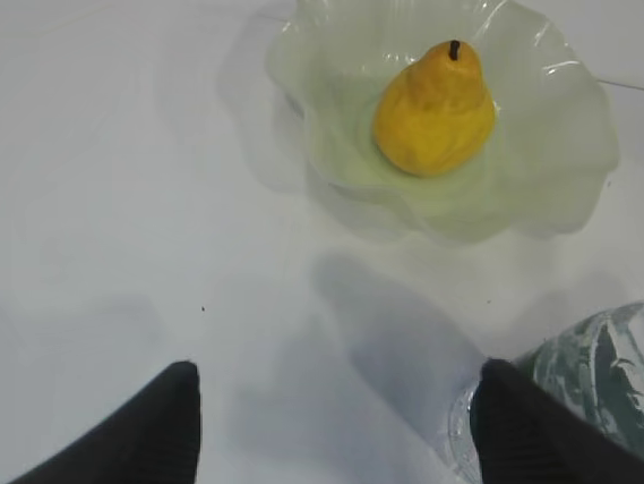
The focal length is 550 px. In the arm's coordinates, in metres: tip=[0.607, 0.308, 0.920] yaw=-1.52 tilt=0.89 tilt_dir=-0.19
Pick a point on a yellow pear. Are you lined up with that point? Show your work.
Yellow pear: at (436, 110)
Where the gripper would land if lowered straight down: (235, 479)
Offset right in the image: about 0.087 m
Offset up in the image: about 0.191 m
Image right, in the arm's axes = (cos(yaw), sin(yaw)) = (cos(-1.52), sin(-1.52)) = (0.051, -0.999)
Image up, in the arm's axes = (-sin(yaw), cos(yaw)) = (0.999, 0.051)
Move = offset right * image right + offset up * image up = 0.087 * (0.051, -0.999) + 0.191 * (0.999, 0.051) = (0.195, -0.077) m
Goal = tip + move = (0.607, 0.308) + (0.195, -0.077) = (0.802, 0.231) m
Distance to move = sqrt(0.195^2 + (-0.077)^2) = 0.210 m
Lined up (within 0.02 m)? 0.210 >= 0.02, so no
